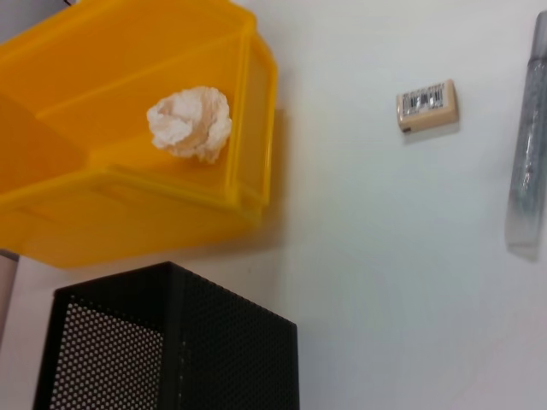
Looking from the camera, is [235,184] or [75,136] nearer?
[235,184]

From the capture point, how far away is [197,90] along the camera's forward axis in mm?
367

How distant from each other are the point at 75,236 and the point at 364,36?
0.774 ft

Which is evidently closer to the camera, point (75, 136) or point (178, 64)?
point (178, 64)

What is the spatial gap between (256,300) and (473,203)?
135 mm

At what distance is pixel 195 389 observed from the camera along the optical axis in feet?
0.68

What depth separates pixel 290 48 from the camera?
1.297ft

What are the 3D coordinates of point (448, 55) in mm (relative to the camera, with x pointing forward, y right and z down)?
(319, 110, -92)

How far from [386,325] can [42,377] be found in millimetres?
165

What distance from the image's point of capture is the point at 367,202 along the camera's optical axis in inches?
12.04

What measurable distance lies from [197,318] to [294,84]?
0.703 ft

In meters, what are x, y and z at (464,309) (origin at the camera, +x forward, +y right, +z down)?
(0.254, 0.095, 0.050)

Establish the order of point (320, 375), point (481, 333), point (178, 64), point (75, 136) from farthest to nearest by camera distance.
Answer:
point (75, 136) → point (178, 64) → point (320, 375) → point (481, 333)

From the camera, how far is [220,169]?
14.81 inches

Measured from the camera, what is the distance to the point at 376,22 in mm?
360

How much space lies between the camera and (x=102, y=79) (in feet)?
1.25

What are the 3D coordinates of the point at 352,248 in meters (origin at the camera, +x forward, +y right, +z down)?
(0.298, 0.049, 0.024)

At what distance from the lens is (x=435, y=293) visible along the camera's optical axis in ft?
0.87

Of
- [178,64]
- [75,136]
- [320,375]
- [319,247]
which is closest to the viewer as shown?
[320,375]

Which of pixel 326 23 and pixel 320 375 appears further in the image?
pixel 326 23

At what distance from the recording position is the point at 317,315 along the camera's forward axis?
11.51 inches

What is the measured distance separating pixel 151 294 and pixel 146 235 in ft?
0.31

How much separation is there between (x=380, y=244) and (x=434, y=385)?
7.8cm
